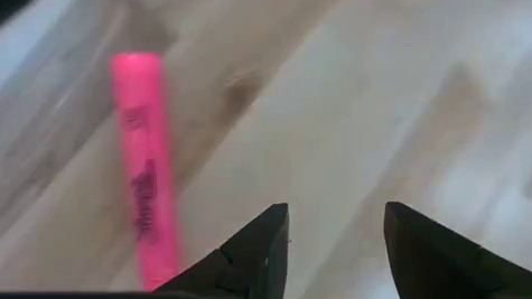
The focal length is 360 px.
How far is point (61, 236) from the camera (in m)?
0.147
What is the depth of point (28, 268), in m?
0.143
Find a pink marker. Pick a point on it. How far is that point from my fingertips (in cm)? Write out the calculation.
Where the fingertips would meet: at (340, 221), depth ≈ 11.0 cm
Pink marker: at (137, 66), depth ≈ 13.9 cm
Ahead = object depth - fingertip depth = 13.9 - 11.0 = 2.9 cm
Right of the fingertips ≈ -7.6 cm
Down from the fingertips ≈ -5.4 cm
Total distance = sqrt(ahead^2 + right^2 + down^2) = sqrt(2.9^2 + (-7.6)^2 + (-5.4)^2) = 9.8 cm
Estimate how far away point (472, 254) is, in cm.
7.2
